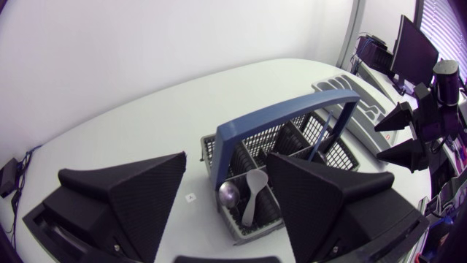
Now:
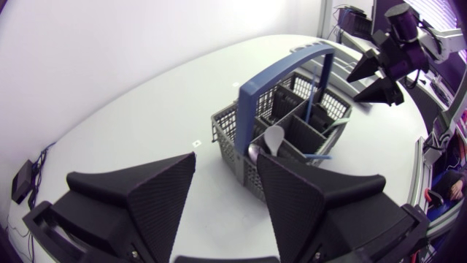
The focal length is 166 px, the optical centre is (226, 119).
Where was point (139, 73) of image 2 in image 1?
[135, 86]
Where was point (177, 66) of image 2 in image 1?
[181, 82]
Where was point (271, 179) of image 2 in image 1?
on the gripper
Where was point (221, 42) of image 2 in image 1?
[234, 61]
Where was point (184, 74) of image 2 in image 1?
[186, 97]
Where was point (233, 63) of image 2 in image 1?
[245, 90]
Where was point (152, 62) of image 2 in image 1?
[152, 75]
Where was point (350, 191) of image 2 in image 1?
on the gripper
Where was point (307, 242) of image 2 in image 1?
on the gripper
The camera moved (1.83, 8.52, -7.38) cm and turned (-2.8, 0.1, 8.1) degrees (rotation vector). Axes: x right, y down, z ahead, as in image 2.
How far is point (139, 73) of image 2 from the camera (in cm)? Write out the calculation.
In image 1: (135, 86)
Lens distortion: too large to triangulate
Depth ≈ 54.5 cm
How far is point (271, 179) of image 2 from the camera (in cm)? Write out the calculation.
In image 1: it moves with the camera, so can't triangulate
Depth ≈ 8.3 cm
